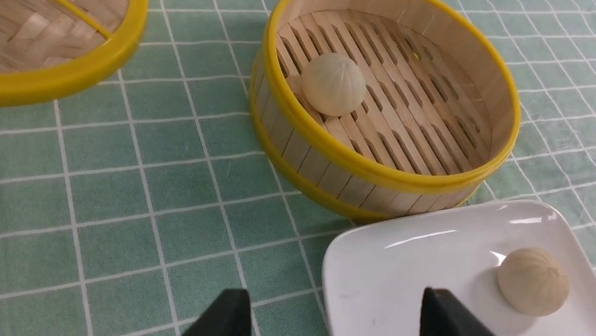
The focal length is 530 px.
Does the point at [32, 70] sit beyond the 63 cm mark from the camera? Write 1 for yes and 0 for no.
0
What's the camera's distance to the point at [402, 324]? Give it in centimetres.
37.6 cm from the camera.
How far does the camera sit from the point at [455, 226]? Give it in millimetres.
Roughly 434 mm.
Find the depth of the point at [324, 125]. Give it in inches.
17.1 in from the camera.
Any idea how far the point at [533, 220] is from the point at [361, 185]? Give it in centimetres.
approx 17.1 cm
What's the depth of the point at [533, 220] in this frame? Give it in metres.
About 0.451 m.
